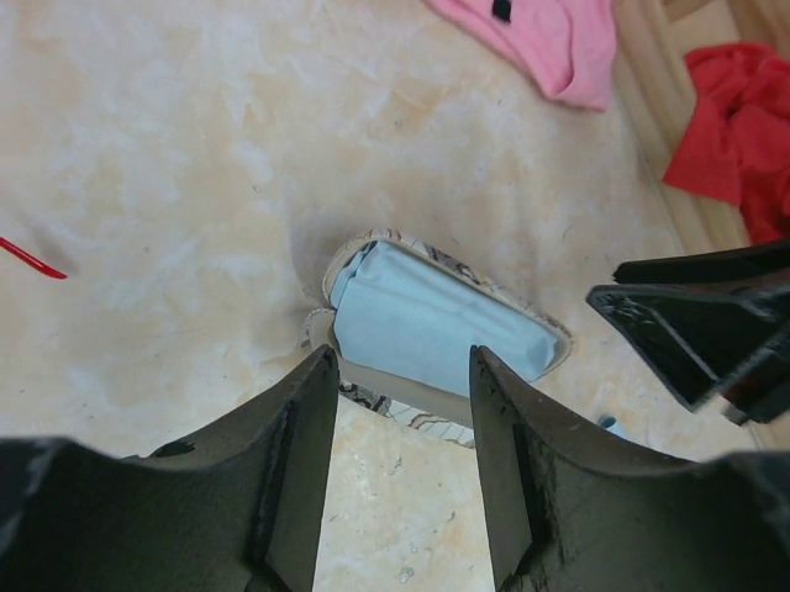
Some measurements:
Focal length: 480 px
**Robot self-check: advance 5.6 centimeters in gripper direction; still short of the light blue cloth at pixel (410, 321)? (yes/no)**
Yes

